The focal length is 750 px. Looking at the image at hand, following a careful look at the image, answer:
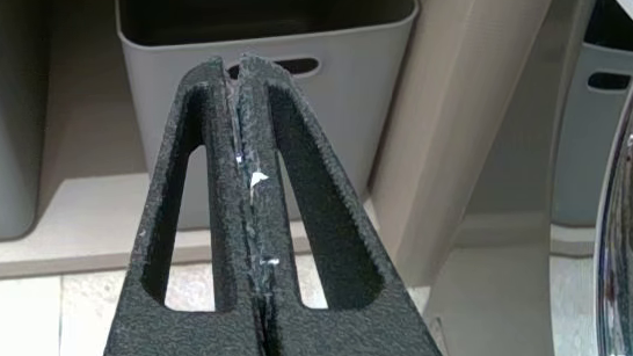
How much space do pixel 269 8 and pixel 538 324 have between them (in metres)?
0.51

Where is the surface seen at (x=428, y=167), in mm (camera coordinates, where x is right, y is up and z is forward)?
(96, 12, 712)

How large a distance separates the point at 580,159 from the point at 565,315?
95mm

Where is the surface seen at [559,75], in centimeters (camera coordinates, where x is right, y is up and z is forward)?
(13.3, 5.9, 45.2)

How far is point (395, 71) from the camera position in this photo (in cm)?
69.0

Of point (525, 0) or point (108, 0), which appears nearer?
point (525, 0)

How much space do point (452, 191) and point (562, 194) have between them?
287 mm

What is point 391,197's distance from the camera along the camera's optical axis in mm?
809

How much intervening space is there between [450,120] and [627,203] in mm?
263

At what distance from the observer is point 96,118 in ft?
3.02

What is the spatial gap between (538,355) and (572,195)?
0.12 meters

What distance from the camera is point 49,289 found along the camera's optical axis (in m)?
0.82

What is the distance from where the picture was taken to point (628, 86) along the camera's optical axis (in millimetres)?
381

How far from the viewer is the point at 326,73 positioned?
665 mm

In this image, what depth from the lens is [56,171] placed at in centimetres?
86.6

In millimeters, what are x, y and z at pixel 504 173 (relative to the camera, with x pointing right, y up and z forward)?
(122, 5, 540)

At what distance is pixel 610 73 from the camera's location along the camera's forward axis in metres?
0.39

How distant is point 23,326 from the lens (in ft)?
2.59

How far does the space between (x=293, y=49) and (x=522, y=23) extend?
0.17 metres
